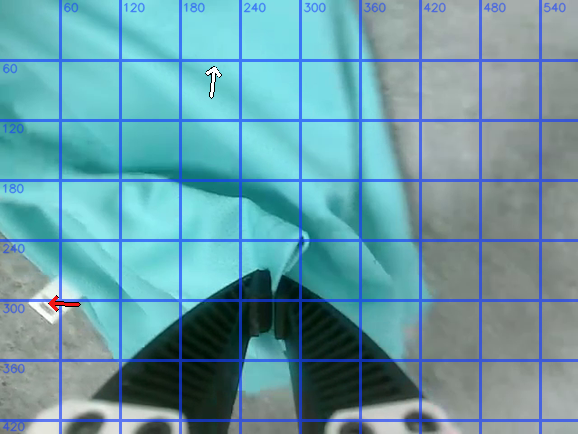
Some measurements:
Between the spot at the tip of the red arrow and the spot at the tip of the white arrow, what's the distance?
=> It's about 14 cm.
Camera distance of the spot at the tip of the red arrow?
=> 19 cm from the camera.
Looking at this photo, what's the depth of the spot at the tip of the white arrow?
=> Looks like 14 cm.
